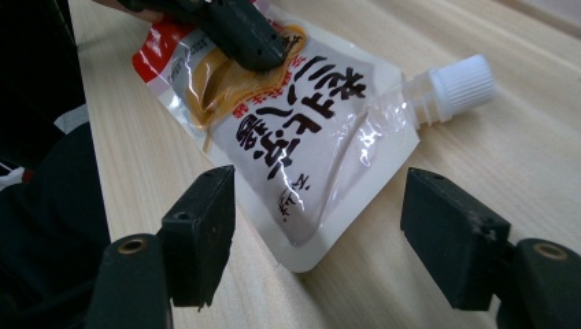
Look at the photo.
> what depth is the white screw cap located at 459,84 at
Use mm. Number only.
102
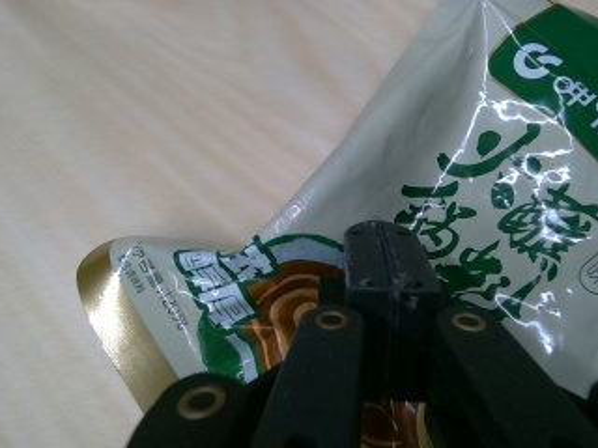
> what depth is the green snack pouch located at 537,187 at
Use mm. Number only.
97
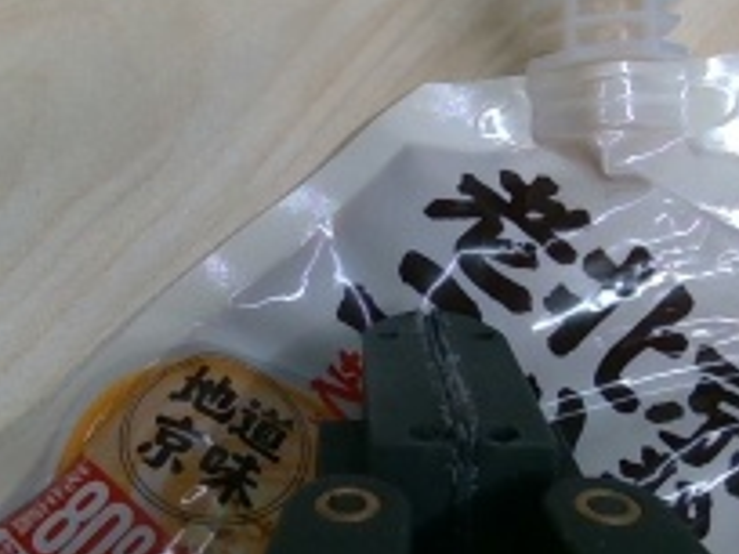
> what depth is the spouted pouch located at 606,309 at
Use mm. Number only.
111
